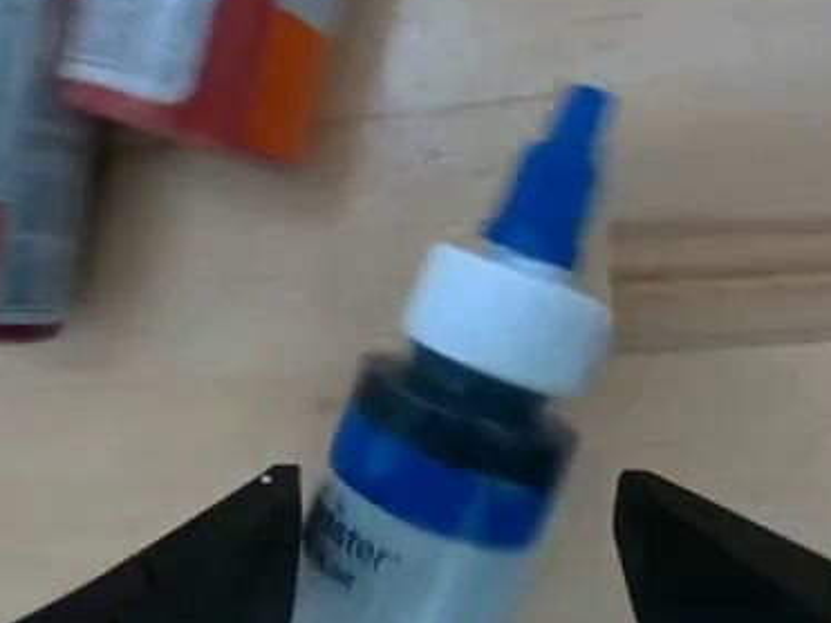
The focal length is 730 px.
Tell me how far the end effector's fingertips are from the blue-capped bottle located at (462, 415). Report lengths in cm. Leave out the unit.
1.5

